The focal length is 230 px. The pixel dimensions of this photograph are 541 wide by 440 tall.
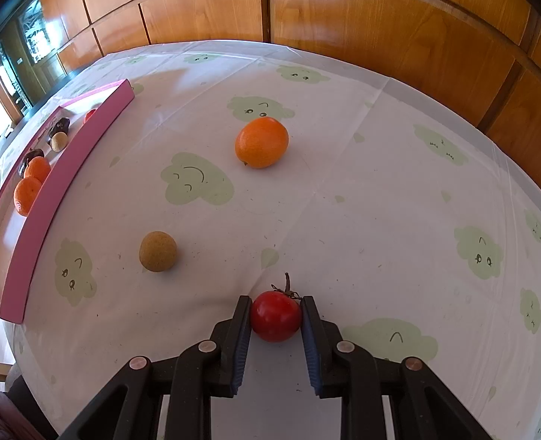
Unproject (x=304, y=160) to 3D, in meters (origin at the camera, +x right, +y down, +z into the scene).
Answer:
(0.026, -0.046, 0.172)

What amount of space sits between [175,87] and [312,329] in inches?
11.69

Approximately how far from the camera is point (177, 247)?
13.9 cm

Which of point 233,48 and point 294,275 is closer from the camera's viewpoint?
point 294,275

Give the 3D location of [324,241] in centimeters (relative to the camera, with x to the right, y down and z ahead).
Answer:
(3.3, 1.3, 13.9)

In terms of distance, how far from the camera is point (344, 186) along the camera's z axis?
0.159m

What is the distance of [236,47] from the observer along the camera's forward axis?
0.994 feet

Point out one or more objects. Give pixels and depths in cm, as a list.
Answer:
- smooth orange fruit [262,142]: 15.0 cm
- cloud-printed tablecloth [355,204]: 15.2 cm
- small red stemmed tomato [276,316]: 10.2 cm
- tan round ball-like fruit [157,251]: 11.8 cm

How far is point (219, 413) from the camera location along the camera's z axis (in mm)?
89

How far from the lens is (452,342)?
0.101 m

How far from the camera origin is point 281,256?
0.135 meters

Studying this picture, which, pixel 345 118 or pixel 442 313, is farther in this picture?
pixel 345 118

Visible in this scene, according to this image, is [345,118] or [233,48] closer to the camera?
[345,118]

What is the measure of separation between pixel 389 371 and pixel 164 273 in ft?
0.430

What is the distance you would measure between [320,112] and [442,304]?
0.637ft

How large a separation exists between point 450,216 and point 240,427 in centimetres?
21.2

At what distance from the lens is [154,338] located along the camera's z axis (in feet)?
0.360

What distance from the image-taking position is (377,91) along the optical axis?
8.98 inches
